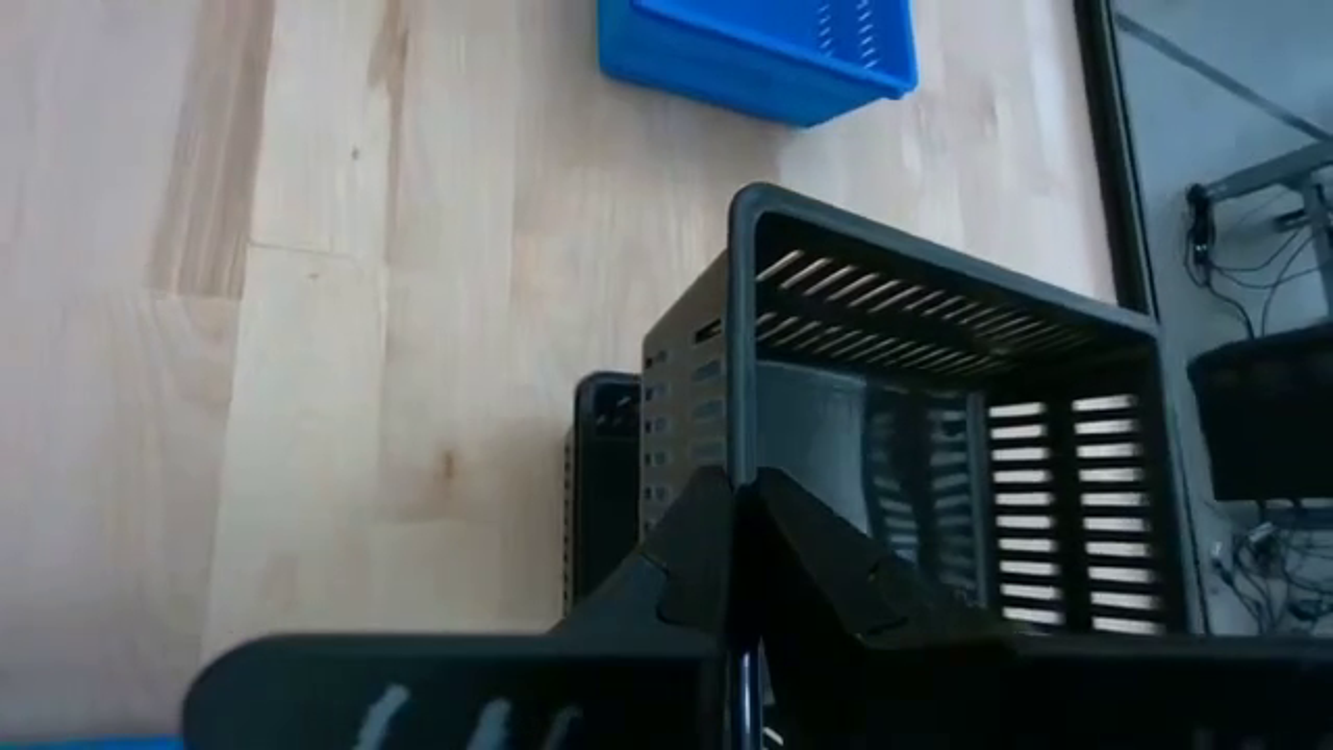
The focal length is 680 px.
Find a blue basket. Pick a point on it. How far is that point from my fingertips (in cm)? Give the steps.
Where the fingertips would meet: pixel (734, 494), depth ≈ 10.9 cm
Blue basket: pixel (788, 61), depth ≈ 28.4 cm
Ahead = object depth - fingertip depth = 28.4 - 10.9 = 17.5 cm
Right of the fingertips ≈ 4.0 cm
Down from the fingertips ≈ -15.3 cm
Straight-line distance = √(ahead² + right² + down²) = √(17.5² + 4.0² + (-15.3)²) = 23.6 cm
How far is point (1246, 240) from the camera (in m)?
2.12
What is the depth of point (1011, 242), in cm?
43.2
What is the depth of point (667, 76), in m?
0.30
